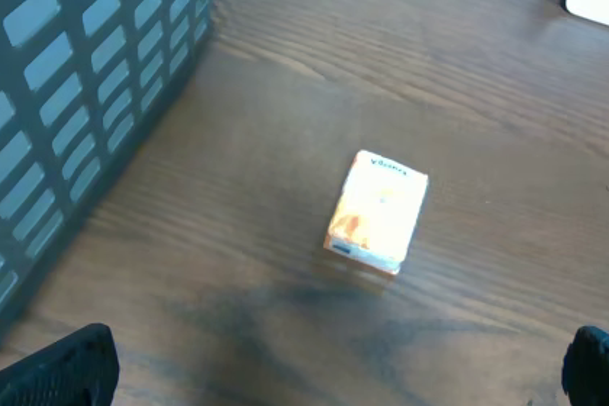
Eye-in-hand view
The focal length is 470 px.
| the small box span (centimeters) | 7.4 |
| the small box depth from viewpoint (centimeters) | 30.4 |
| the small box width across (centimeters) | 5.2 |
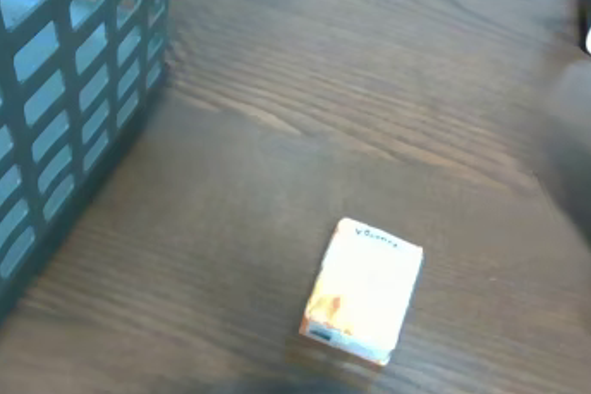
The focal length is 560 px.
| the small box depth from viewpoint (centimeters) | 31.1 |
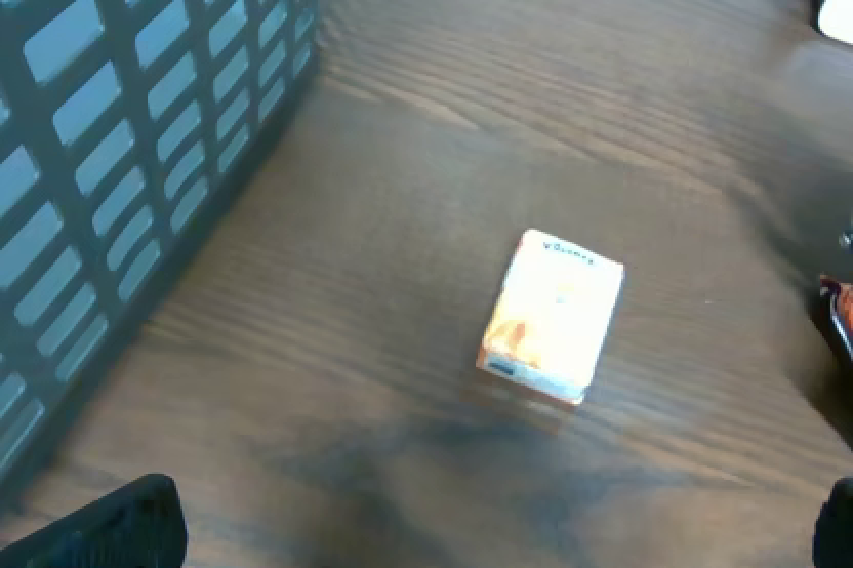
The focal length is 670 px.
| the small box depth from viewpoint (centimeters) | 31.1 |
